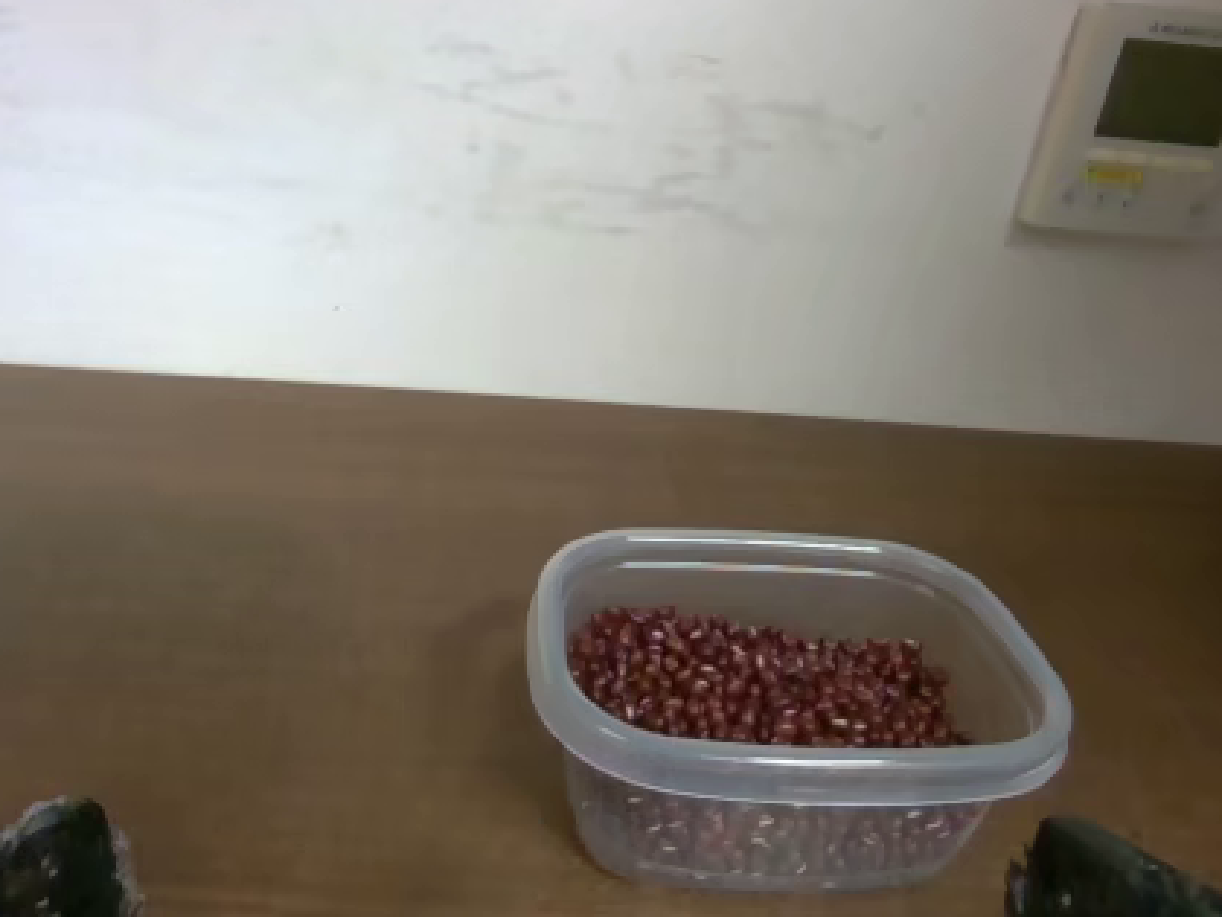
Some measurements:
The width of the bowl @ x=737, y=816 is 155 mm.
